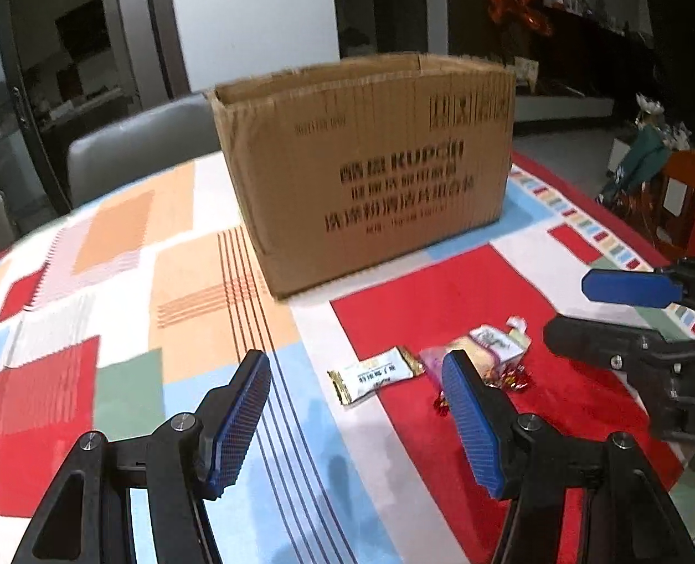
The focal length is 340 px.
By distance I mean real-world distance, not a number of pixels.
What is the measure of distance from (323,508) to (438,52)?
2724 millimetres

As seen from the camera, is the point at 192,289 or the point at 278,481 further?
the point at 192,289

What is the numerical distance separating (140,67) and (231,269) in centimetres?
131.7

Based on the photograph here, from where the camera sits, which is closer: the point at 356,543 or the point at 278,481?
the point at 356,543

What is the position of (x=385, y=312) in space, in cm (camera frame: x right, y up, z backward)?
(2.8, -2.3, -25.0)

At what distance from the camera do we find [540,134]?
231.5cm

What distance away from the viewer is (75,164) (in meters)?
0.483

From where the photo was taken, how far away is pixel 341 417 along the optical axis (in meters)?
0.194

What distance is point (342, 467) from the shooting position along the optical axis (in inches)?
6.73

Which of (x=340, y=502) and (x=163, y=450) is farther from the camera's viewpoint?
(x=340, y=502)

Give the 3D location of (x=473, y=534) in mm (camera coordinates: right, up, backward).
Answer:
(64, -133, -133)

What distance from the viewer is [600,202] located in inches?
19.14

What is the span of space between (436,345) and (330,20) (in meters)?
1.303

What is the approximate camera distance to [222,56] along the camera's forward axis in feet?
3.182

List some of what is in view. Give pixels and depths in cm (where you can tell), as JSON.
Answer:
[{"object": "snack packet", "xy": [374, 377], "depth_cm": 20.1}, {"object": "cardboard box", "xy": [366, 170], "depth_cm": 21.9}, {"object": "patchwork cloth", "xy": [83, 314], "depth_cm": 27.5}, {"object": "worktop", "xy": [56, 314]}]

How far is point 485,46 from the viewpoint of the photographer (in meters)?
1.933

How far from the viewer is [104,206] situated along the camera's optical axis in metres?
0.448

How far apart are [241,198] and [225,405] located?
0.484 feet
